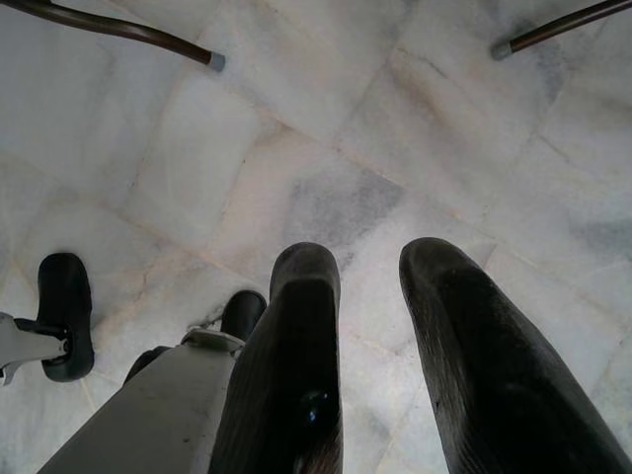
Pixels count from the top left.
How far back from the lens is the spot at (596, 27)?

65.9 cm

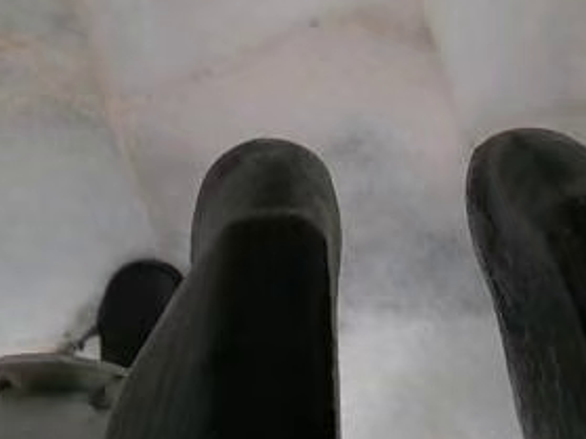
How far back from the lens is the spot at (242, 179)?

9.5 cm

